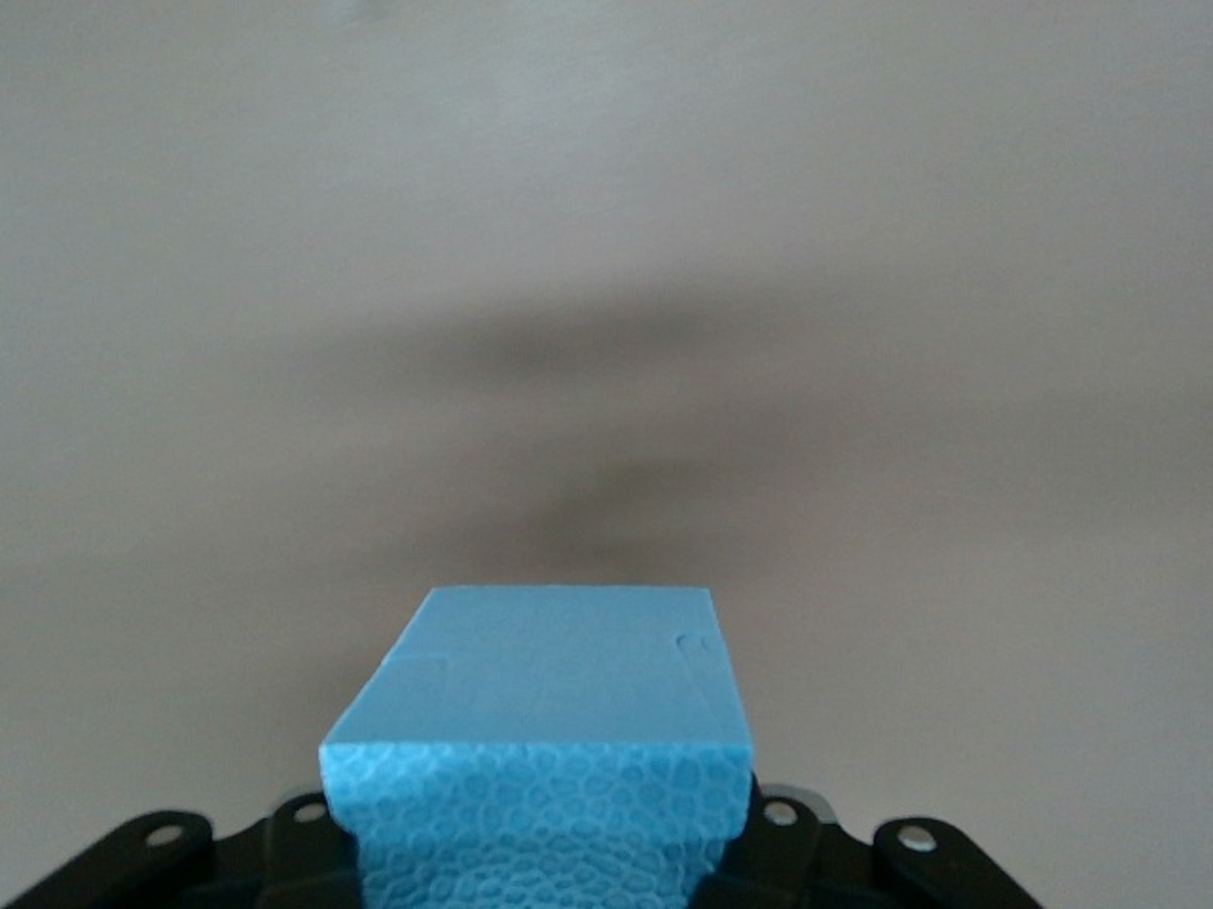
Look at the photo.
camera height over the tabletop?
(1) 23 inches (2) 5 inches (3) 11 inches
(3)

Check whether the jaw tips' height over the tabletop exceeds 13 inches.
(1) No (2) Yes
(1)

